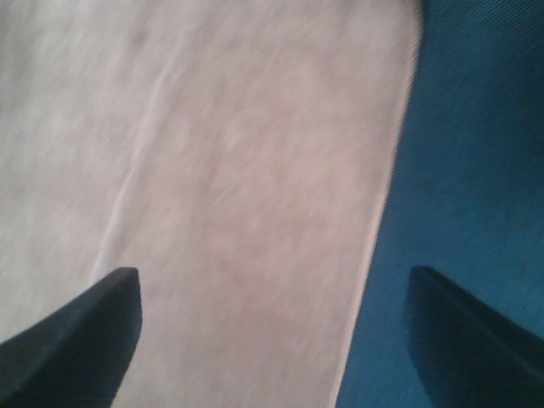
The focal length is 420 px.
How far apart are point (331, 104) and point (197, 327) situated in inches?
7.93

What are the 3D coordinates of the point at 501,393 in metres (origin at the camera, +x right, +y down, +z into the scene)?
(0.040, 0.036, 0.075)

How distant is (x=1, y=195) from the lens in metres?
0.36

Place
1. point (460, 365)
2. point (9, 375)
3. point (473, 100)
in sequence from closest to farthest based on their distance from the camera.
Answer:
point (9, 375)
point (460, 365)
point (473, 100)

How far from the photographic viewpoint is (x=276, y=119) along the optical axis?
0.960 ft

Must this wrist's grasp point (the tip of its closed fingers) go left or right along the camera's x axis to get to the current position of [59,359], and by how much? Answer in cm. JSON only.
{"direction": "left", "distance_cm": 3.8}

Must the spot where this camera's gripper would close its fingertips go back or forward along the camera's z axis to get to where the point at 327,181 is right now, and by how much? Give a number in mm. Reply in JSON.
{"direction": "forward", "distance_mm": 172}

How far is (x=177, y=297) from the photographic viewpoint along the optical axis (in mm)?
339

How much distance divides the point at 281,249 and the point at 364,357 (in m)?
0.10

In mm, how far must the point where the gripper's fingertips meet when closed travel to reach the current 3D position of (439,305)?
44

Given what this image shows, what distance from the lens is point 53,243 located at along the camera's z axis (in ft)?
1.18

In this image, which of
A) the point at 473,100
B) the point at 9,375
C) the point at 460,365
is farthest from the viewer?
the point at 473,100

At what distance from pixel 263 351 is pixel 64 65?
0.27 meters

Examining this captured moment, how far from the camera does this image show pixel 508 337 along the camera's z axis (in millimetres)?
82

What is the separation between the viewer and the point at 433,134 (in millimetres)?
272

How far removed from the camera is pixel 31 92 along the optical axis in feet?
1.10

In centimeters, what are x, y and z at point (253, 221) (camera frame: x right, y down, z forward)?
(-1.4, 2.4, 31.1)

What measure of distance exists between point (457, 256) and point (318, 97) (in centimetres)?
14.0

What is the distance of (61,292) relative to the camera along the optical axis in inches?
14.44

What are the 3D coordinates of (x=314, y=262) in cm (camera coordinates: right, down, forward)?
(3.1, 5.2, 30.5)

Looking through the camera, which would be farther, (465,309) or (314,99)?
(314,99)

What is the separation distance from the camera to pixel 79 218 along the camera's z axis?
1.142 feet

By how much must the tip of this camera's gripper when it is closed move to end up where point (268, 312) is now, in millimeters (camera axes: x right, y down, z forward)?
(-3, 62, 202)

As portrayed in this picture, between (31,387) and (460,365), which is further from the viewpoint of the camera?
(460,365)

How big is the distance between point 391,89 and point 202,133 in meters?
0.13

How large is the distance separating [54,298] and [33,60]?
197 mm

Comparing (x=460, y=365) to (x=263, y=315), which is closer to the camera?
(x=460, y=365)
